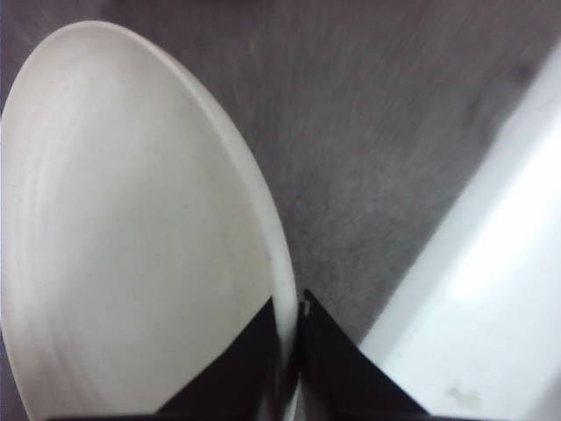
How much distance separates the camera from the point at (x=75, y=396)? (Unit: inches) 8.3 inches
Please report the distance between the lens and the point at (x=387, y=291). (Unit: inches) 8.2 inches
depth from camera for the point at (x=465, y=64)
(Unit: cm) 19.7 centimetres
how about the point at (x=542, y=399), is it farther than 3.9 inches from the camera yes
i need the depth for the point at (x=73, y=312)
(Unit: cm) 20.8 centimetres
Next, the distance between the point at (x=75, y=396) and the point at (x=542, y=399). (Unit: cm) 23.8 centimetres
